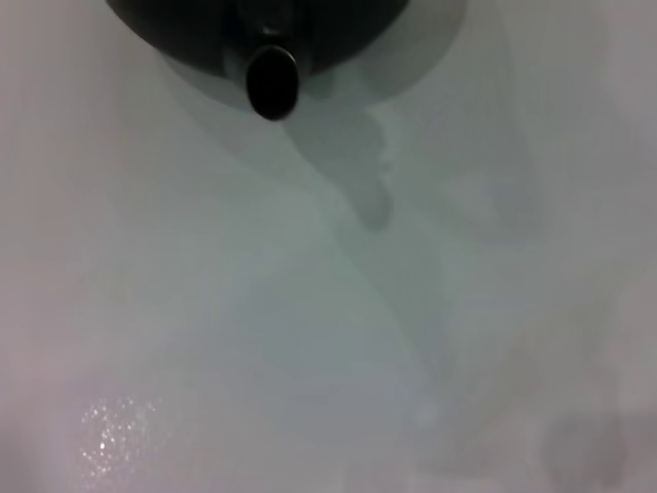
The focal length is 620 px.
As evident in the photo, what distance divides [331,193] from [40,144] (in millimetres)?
110

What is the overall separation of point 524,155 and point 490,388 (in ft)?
0.288

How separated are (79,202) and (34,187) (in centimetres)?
1.8

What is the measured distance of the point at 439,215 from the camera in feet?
0.749

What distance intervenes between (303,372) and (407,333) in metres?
0.038

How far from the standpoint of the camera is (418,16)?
0.251 meters

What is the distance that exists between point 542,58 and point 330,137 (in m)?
0.090

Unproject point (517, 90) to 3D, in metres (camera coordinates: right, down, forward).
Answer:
(0.071, -0.061, 0.242)

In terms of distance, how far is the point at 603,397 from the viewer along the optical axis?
8.28 inches

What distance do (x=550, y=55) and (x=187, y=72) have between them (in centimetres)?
14.3

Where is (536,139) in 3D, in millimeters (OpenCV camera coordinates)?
(76, -41, 237)

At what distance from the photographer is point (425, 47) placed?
0.248 metres

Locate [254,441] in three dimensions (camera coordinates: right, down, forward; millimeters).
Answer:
(-27, 63, 205)

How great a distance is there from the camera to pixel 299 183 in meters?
0.231

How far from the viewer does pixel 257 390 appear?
8.25 inches

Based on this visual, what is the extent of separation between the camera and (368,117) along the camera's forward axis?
0.239m

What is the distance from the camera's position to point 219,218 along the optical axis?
0.227 meters

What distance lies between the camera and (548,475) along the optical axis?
0.203 meters
